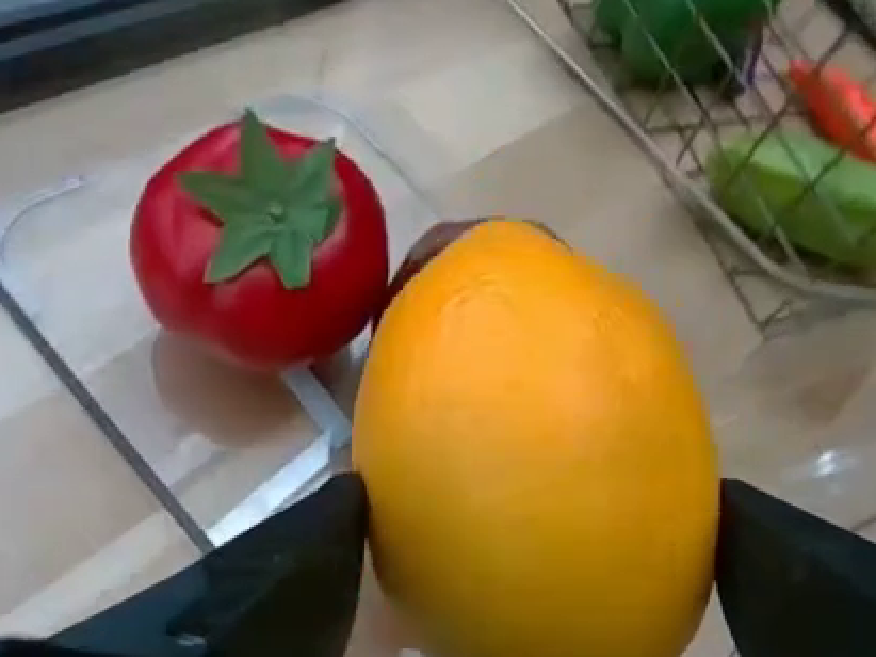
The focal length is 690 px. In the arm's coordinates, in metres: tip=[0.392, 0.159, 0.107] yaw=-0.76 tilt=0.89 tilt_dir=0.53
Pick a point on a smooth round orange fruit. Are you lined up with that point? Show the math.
Smooth round orange fruit: pixel (533, 461)
Where the gripper would land if lowered straight down: (541, 510)
Error right in the picture ≈ -0.011 m
Error up in the picture ≈ -0.002 m
Picture right, in the arm's axes = (cos(yaw), sin(yaw)) = (cos(-0.76), sin(-0.76)) = (0.725, -0.689)
Picture up, in the arm's axes = (-sin(yaw), cos(yaw)) = (0.689, 0.725)
Move = error right · picture right + error up · picture up = -0.011 · (0.725, -0.689) + (-0.002) · (0.689, 0.725) = (-0.009, 0.006) m
Goal = tip + move = (0.392, 0.159) + (-0.009, 0.006) = (0.383, 0.165) m
Length of the move = √((-0.009)² + 0.006²) = 0.011 m
Lined up (within 0.02 m)? 0.011 < 0.02, so yes
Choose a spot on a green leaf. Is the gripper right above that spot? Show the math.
Green leaf: pixel (261, 235)
Where the gripper would land if lowered straight down: (541, 510)
Error right in the picture ≈ -0.052 m
Error up in the picture ≈ 0.080 m
Picture right, in the arm's axes = (cos(yaw), sin(yaw)) = (cos(-0.76), sin(-0.76)) = (0.725, -0.689)
Picture up, in the arm's axes = (-sin(yaw), cos(yaw)) = (0.689, 0.725)
Move = error right · picture right + error up · picture up = -0.052 · (0.725, -0.689) + 0.080 · (0.689, 0.725) = (0.017, 0.094) m
Goal = tip + move = (0.392, 0.159) + (0.017, 0.094) = (0.409, 0.253) m
Length of the move = √(0.017² + 0.094²) = 0.096 m
Lined up (within 0.02 m)? 0.096 ≥ 0.02, so no
